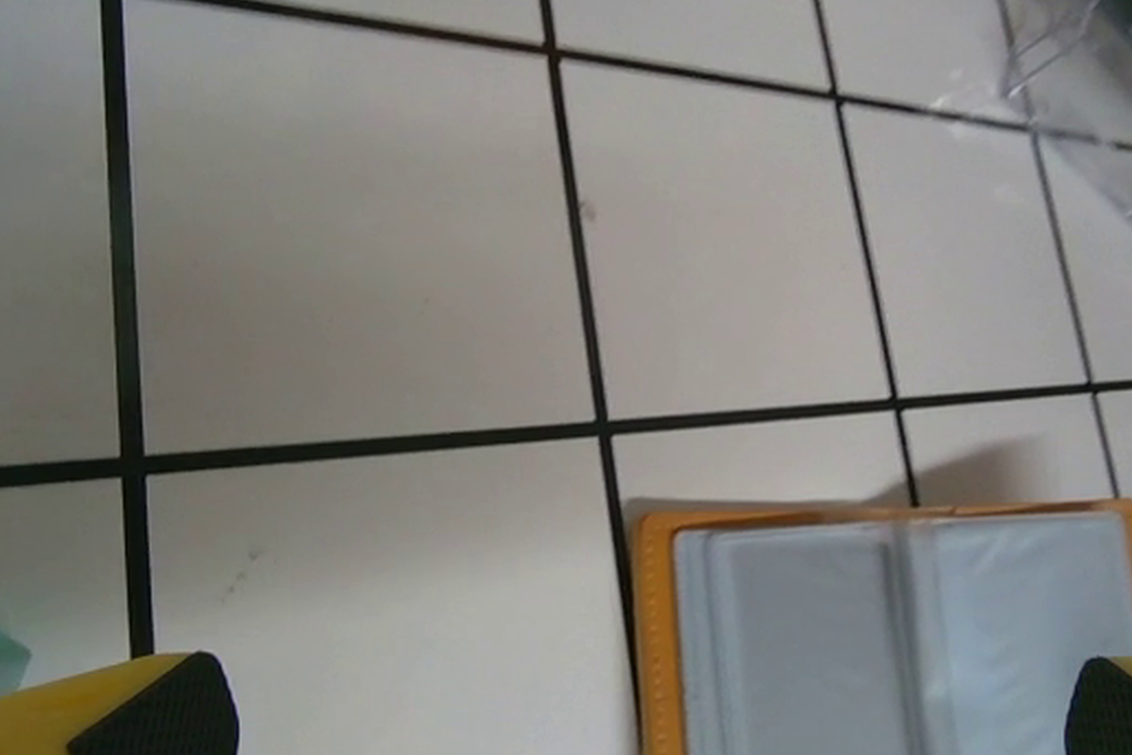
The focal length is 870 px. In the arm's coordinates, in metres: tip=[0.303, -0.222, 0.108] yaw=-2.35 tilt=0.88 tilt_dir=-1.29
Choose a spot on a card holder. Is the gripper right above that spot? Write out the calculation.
Card holder: at (896, 694)
Spot straight below the gripper: (399, 663)
Error right in the image: about 0.125 m
Error up in the image: about -0.010 m
Image right, in the arm's axes = (cos(yaw), sin(yaw)) = (cos(-2.35), sin(-2.35)) = (-0.703, -0.711)
Image up, in the arm's axes = (-sin(yaw), cos(yaw)) = (0.711, -0.703)
Move = error right * image right + error up * image up = 0.125 * (-0.703, -0.711) + (-0.010) * (0.711, -0.703) = (-0.095, -0.082) m
Target = tip + move = (0.303, -0.222) + (-0.095, -0.082) = (0.208, -0.304) m
Distance to move = sqrt((-0.095)^2 + (-0.082)^2) = 0.125 m
Lined up (within 0.02 m)? 0.125 >= 0.02, so no
